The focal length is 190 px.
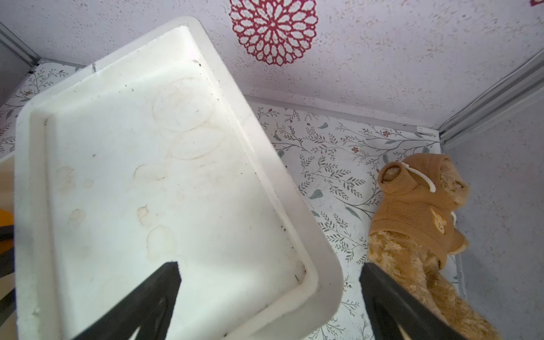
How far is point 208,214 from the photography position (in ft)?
0.495

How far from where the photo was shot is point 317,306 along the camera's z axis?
0.339 ft

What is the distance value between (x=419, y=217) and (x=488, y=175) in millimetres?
227

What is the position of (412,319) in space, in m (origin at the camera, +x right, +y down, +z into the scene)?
(0.048, 0.048, 0.063)

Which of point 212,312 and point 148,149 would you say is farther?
point 148,149

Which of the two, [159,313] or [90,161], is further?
[90,161]

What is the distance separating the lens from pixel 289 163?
43.8cm

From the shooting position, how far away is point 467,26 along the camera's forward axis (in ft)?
0.990

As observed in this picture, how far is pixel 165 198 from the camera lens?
0.518 ft

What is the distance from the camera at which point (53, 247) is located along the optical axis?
150 millimetres

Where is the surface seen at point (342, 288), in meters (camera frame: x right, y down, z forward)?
(0.040, 0.063, 0.105)

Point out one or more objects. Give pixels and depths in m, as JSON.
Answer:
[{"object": "brown teddy", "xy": [418, 223], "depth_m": 0.297}]

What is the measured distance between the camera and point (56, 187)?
166mm

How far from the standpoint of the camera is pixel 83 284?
14.1cm

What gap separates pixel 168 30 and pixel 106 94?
3.53 inches

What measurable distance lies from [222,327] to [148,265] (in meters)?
0.068

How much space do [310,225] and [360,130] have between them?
0.421m
